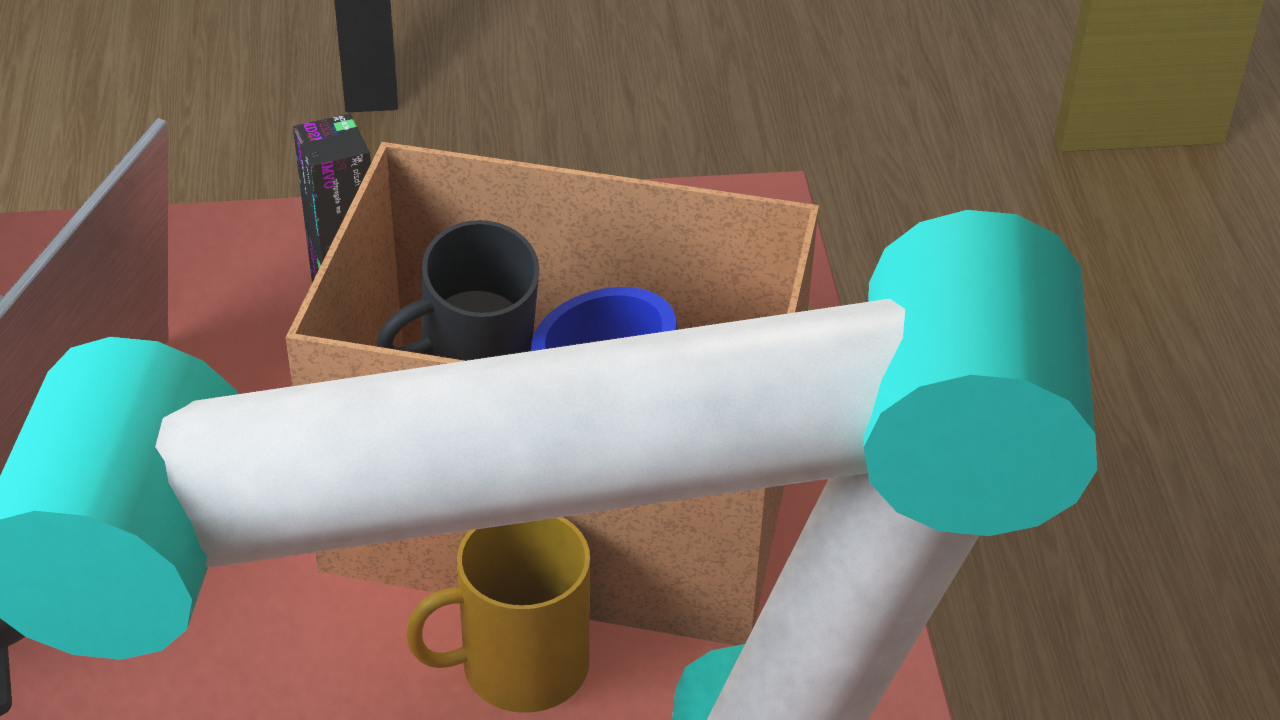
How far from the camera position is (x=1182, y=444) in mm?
2502

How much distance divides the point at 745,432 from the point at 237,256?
0.903 metres

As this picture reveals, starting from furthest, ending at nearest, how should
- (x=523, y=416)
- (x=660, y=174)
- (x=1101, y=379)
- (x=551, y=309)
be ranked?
1. (x=660, y=174)
2. (x=1101, y=379)
3. (x=551, y=309)
4. (x=523, y=416)

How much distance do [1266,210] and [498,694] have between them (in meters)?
1.878

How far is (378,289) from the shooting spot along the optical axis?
1403 mm

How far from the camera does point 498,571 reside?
1.316 m

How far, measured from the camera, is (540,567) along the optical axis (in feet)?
4.329

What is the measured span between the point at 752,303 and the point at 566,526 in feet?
0.735

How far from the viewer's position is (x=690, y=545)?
1282 mm

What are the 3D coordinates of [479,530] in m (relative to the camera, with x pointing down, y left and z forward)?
(0.108, 0.102, 1.276)

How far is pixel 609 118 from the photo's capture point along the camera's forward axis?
116.63 inches

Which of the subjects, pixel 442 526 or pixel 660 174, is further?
pixel 660 174

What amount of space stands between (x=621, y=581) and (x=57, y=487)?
586 mm

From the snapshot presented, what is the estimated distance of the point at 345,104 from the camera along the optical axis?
2.945 metres

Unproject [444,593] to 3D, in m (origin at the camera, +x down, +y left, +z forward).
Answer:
(0.145, 0.121, 1.250)

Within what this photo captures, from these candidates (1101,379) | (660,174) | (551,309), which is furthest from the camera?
(660,174)

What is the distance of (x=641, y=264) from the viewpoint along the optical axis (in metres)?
1.391

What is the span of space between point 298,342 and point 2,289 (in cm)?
46.0

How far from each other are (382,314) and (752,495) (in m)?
0.333

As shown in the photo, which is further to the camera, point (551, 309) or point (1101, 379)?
point (1101, 379)

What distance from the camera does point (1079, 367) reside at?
791 millimetres

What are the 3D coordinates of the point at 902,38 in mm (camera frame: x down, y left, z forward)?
(-499, -407, 3127)
